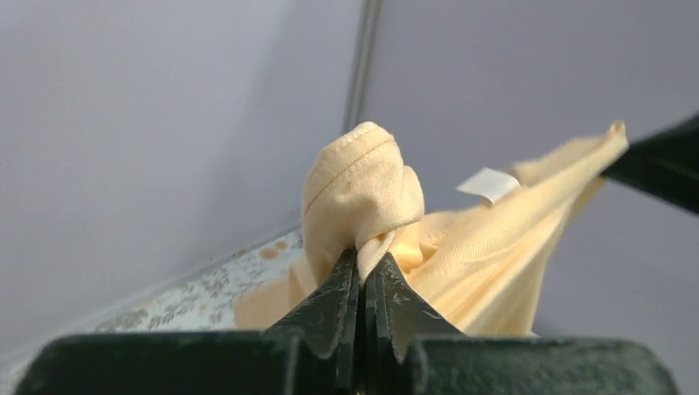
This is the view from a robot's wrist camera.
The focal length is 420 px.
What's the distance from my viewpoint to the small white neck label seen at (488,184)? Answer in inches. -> 9.5 in
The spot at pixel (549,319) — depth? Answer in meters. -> 0.827 m
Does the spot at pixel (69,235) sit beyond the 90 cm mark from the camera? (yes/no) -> no
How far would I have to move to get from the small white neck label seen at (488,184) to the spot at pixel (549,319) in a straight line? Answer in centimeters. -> 72.0 cm
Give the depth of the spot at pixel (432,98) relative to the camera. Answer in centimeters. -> 85.6 cm
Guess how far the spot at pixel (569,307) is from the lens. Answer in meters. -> 0.793 m
